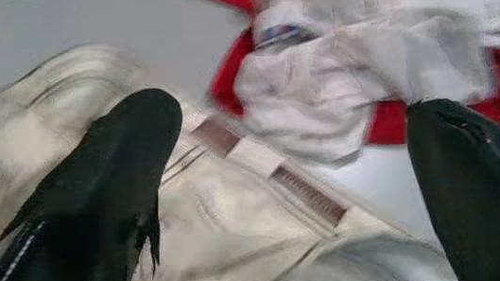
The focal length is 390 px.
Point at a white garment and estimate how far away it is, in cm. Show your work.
Position in the image: (404, 38)
Edge pixels: (255, 51), (491, 80)
Size in pixels = √((491 - 255)² + (80 - 51)²) = 238 px
True size ≈ 22.0 cm
Distance from the camera = focal length × true size / size in pixels = 390 × 22.0 / 238 = 36.1 cm
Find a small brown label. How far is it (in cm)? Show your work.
Position in the image: (303, 189)
Edge pixels: (275, 169), (341, 218)
Size in pixels = √((341 - 275)² + (218 - 169)²) = 82 px
True size ≈ 6.0 cm
Distance from the camera = focal length × true size / size in pixels = 390 × 6.0 / 82 = 28.5 cm
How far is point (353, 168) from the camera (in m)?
0.298
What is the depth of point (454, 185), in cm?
7.6
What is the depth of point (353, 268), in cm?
21.9
